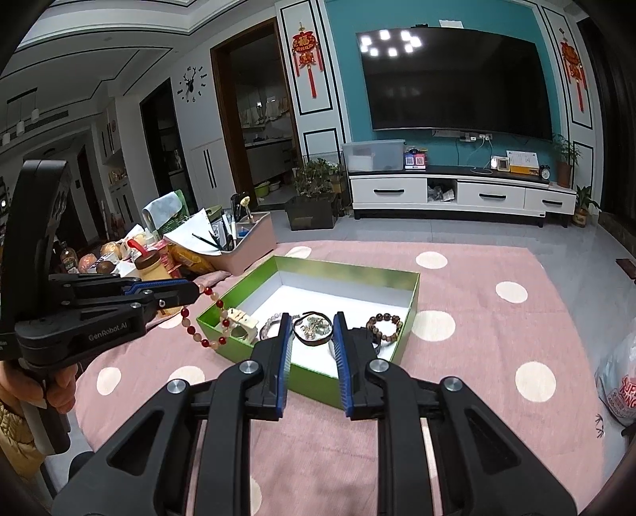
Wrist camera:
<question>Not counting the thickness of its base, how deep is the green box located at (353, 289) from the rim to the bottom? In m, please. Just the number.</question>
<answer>0.070</answer>
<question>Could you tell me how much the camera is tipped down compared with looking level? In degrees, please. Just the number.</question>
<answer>28</answer>
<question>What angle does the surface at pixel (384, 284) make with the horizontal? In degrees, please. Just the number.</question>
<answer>89</answer>
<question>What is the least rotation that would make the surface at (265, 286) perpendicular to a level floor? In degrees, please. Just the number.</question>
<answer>1</answer>
